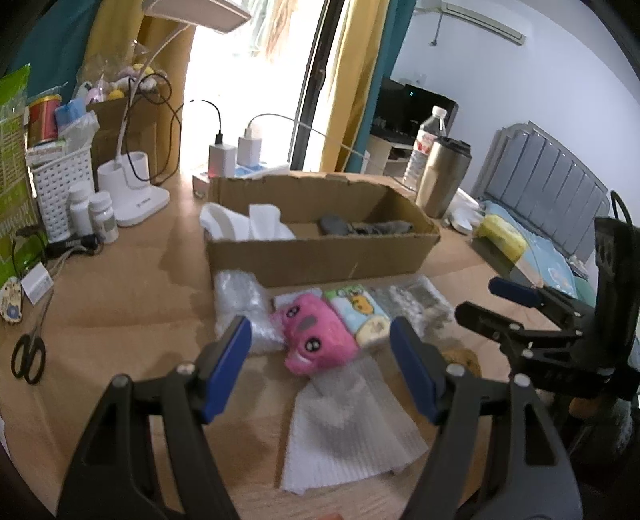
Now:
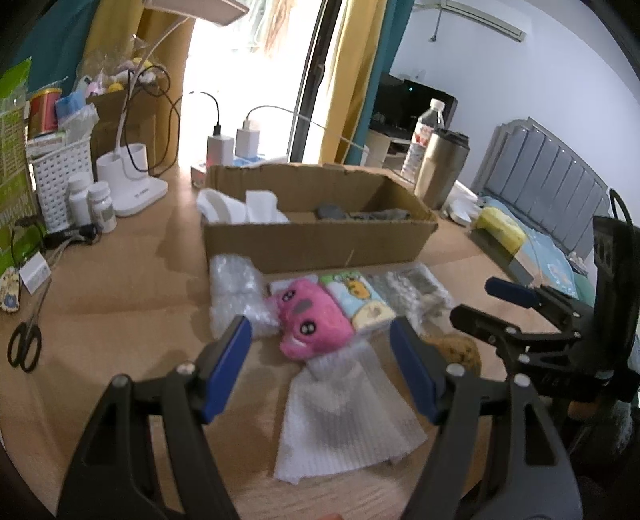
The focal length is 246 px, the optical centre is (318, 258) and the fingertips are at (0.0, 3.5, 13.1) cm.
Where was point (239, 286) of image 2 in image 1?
[243, 302]
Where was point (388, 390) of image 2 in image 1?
[391, 403]
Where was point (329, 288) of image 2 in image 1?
[332, 303]
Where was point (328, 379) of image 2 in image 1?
[332, 394]
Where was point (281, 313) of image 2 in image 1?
[286, 330]
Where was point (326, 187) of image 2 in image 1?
[329, 198]
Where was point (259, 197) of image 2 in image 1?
[262, 210]
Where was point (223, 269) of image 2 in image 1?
[227, 286]
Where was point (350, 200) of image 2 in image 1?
[353, 210]
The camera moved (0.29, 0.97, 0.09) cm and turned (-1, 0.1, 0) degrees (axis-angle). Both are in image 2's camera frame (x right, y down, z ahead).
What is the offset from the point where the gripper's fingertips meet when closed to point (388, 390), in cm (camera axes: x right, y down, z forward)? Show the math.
Match in image 1: (391, 403)
Lens distortion: too large to triangulate
Depth by eye ≈ 17.2 cm
Right of the camera ≈ 5.7 cm
Down from the camera ≈ 10.7 cm
From the fingertips = (right, down, depth) - fingertips = (5.7, 10.7, 17.2) - (0.0, 3.5, 13.1) = (5.7, 7.2, 4.1) cm
Between the fingers? no
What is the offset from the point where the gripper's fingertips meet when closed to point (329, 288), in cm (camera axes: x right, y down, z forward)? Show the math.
Match in image 1: (332, 303)
Lens distortion: small
Without the rotation = (332, 303) rotated by (1, -0.1, 0) degrees = (332, 299)
Shift in y = 299 - 288 = 11 px
Pixels from centre = 299 - 258 = 41 px
Depth = (focal length × move down - pixels from centre × move ahead) / shift = (246 × 0.97 - 41 × 0.09) / 11 = (238.62 - 3.69) / 11 = 234.93 / 11 = 21.4 cm
Right of the camera = (x - centre x) × depth / focal length = (329 - 318) × 21.4 / 246 = 1.0 cm
Down from the camera = (y - centre y) × depth / focal length = (288 - 258) × 21.4 / 246 = 2.6 cm
From the fingertips = (right, down, depth) - fingertips = (1.0, 2.6, 21.4) - (0.0, 3.5, 13.1) = (1.0, -0.9, 8.3) cm
Between the fingers? no
